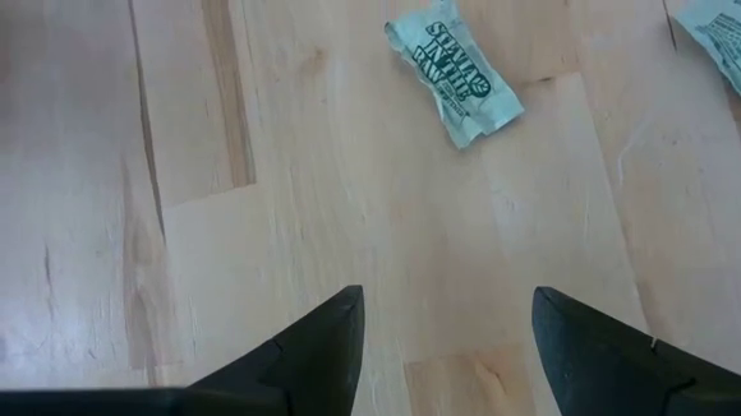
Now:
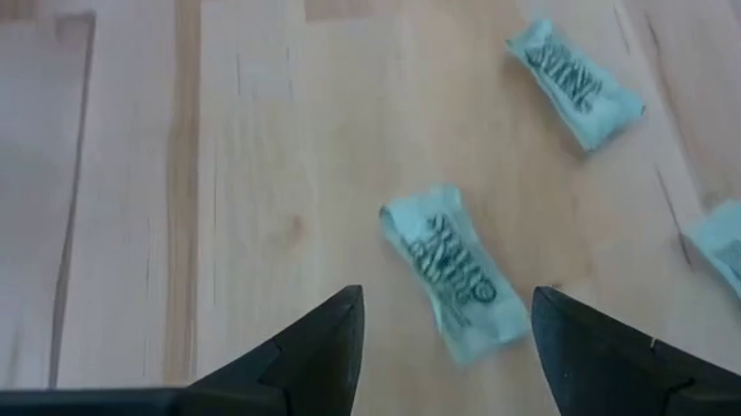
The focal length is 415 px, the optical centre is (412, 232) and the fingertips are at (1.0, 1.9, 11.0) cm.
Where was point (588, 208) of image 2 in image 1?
[579, 4]
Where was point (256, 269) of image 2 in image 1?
[290, 93]
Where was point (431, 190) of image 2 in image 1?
[430, 4]
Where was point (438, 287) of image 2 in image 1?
[439, 84]
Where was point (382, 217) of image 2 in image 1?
[387, 31]
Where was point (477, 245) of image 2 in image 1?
[472, 48]
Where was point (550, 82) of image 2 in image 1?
out of view
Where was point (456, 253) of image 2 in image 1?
[453, 53]
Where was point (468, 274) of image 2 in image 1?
[465, 72]
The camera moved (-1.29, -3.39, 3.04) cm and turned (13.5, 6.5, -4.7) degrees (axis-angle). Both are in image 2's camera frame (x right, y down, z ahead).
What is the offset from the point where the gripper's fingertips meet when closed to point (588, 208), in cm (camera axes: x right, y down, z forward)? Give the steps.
In image 1: (579, 4)
Lens distortion: small
Without the rotation = (579, 4) rotated by (-13.5, -6.5, 4.7) degrees = (527, 135)
Disparity in y = 135 - 208 = -73 px
Pixels from centre = 135 - 232 = -97 px
Depth = (focal length * move down - pixels from centre * move ahead) / disparity = (415 * (-3.39) - (-97) * 3.04) / (-73) = (-1406.85 - (-294.88)) / (-73) = -1111.97 / (-73) = 15.2 cm
Right of the camera = (x - centre x) * depth / focal length = (588 - 412) * 15.2 / 415 = 6.4 cm
Down from the camera = (y - centre y) * depth / focal length = (208 - 232) * 15.2 / 415 = -0.9 cm
From the fingertips = (right, down, depth) - fingertips = (6.4, -0.9, 15.2) - (1.0, 1.9, 11.0) = (5.4, -2.8, 4.2) cm
Between the fingers? no
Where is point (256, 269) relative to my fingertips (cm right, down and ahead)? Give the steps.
In image 1: (290, 93)
Lens distortion: small
Without the rotation = (290, 93) rotated by (-13.5, -6.5, 4.7) degrees = (253, 181)
Disparity in y = 181 - 269 = -88 px
Pixels from centre = 181 - 232 = -51 px
Depth = (focal length * move down - pixels from centre * move ahead) / disparity = (415 * (-3.39) - (-51) * 3.04) / (-88) = (-1406.85 - (-155.04)) / (-88) = -1251.81 / (-88) = 14.2 cm
Right of the camera = (x - centre x) * depth / focal length = (256 - 412) * 14.2 / 415 = -5.3 cm
Down from the camera = (y - centre y) * depth / focal length = (269 - 232) * 14.2 / 415 = 1.3 cm
From the fingertips = (right, down, depth) - fingertips = (-5.3, 1.3, 14.2) - (1.0, 1.9, 11.0) = (-6.3, -0.6, 3.2) cm
Between the fingers? no
